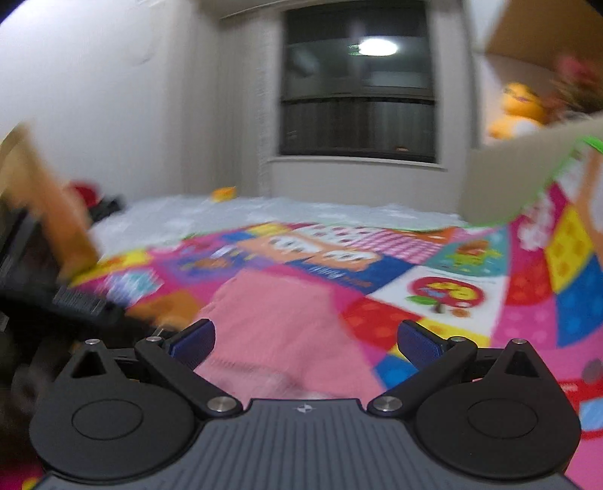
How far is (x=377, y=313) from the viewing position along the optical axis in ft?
1.16

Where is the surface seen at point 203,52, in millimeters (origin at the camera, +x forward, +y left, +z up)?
(1888, 895, 1804)

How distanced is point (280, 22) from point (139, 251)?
2.52 meters

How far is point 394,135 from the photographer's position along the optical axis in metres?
2.05

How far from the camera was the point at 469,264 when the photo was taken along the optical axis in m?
0.51

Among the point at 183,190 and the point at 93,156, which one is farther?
the point at 183,190

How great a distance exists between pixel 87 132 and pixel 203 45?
1.35 metres

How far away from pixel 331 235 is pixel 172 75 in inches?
77.68

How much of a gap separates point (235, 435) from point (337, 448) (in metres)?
0.02

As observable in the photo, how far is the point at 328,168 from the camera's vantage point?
2196 millimetres

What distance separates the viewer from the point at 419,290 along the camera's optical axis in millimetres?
419

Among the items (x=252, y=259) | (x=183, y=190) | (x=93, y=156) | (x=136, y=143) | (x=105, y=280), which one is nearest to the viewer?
(x=105, y=280)

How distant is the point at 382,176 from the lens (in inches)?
81.19

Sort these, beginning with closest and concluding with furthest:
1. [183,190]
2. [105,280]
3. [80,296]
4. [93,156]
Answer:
[80,296] < [105,280] < [93,156] < [183,190]

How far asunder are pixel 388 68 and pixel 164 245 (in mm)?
2194

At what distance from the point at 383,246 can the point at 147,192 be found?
5.885 ft

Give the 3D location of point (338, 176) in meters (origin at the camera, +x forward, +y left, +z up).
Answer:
(2.186, -0.271, 0.640)

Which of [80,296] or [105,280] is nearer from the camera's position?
[80,296]

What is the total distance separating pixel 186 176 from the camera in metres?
2.07

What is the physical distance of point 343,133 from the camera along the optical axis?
7.188 feet

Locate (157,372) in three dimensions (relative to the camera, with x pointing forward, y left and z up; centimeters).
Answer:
(6.5, 4.1, -3.2)

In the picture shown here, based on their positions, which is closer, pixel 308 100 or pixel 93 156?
pixel 93 156

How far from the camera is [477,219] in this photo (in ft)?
2.69
